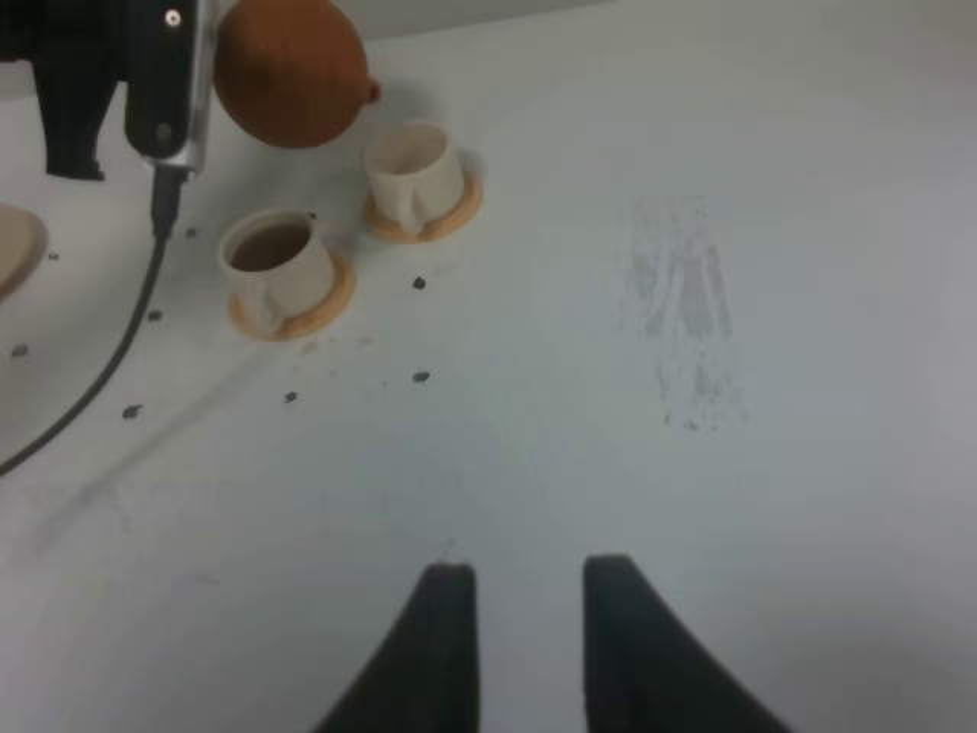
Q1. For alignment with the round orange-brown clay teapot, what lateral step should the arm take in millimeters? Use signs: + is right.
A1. -84

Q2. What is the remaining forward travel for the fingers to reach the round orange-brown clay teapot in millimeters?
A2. 308

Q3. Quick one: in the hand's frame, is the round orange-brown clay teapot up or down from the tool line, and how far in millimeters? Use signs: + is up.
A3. 38

